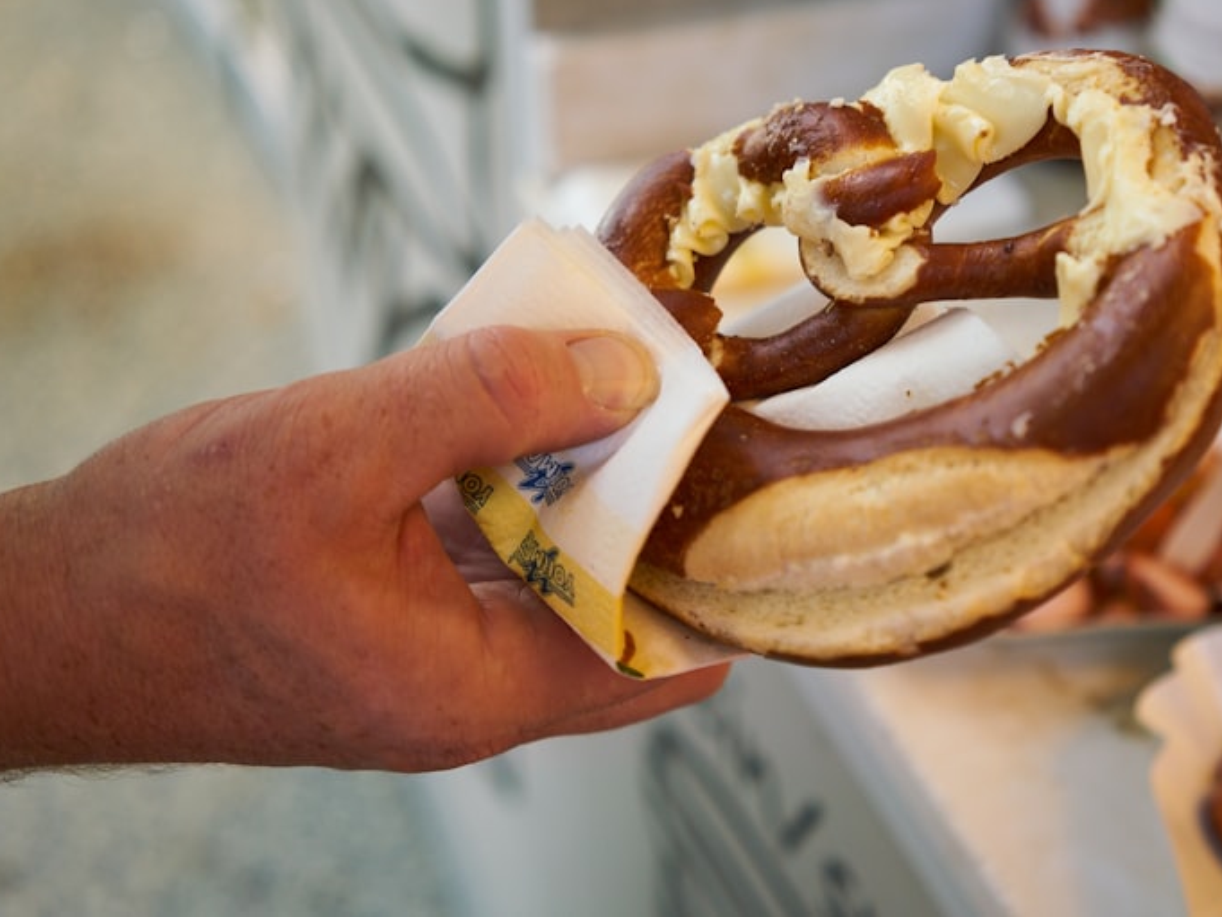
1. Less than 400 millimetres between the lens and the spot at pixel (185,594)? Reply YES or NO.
NO.
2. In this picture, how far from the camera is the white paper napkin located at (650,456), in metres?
~0.499 metres.
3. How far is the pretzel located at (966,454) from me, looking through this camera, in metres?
~0.481 metres.
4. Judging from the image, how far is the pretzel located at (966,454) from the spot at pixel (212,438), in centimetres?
~16.8 centimetres.
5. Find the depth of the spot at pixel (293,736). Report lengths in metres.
~0.533 metres.
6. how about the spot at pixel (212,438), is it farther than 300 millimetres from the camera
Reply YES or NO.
YES.
